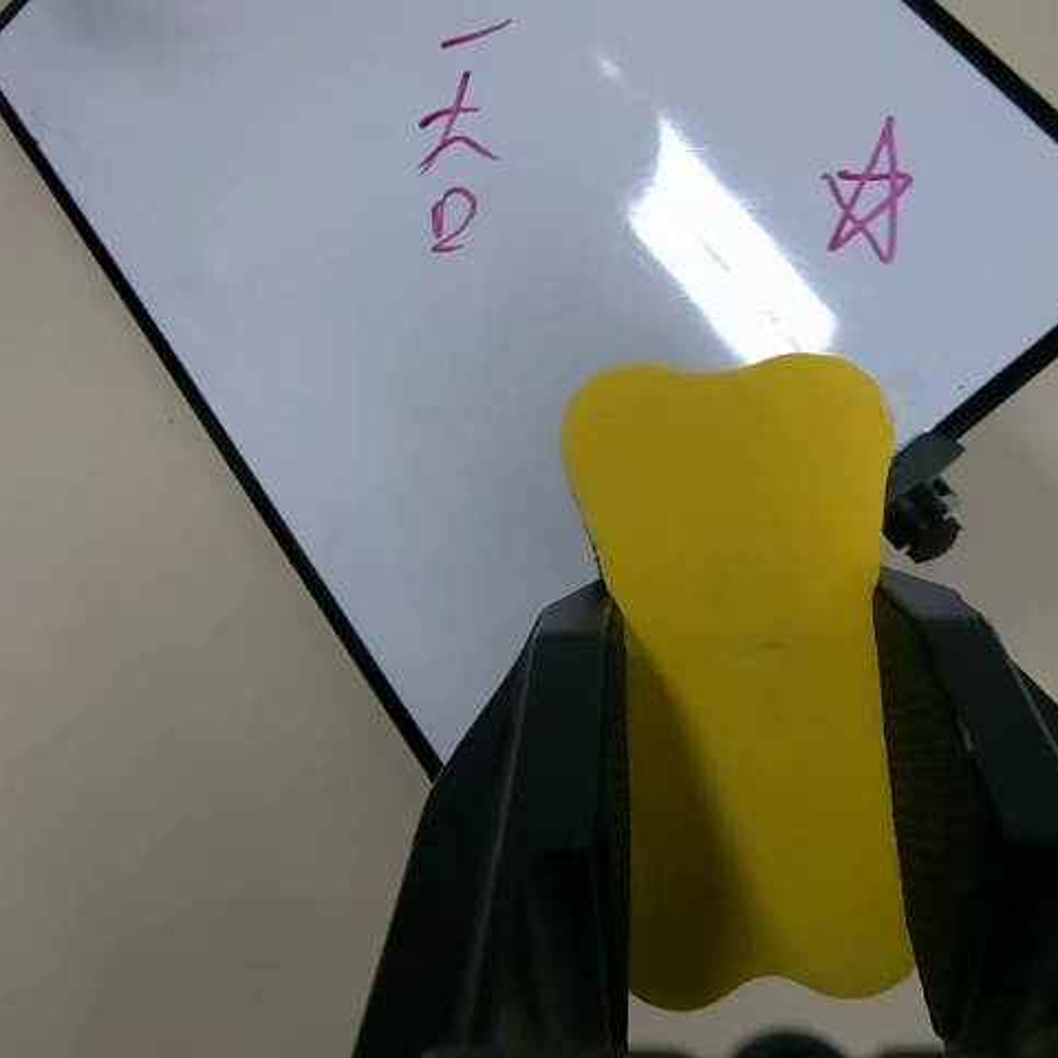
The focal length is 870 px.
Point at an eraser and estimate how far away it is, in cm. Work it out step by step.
Pixel: (746, 664)
Edges: (723, 372), (764, 974)
Size in the image = √((764 - 723)² + (974 - 372)²) = 603 px
Real size ≈ 6.2 cm
Distance = focal length × real size / size in the image = 870 × 6.2 / 603 = 8.9 cm
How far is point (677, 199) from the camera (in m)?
0.199
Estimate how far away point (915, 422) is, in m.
0.184
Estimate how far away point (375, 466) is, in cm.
21.3
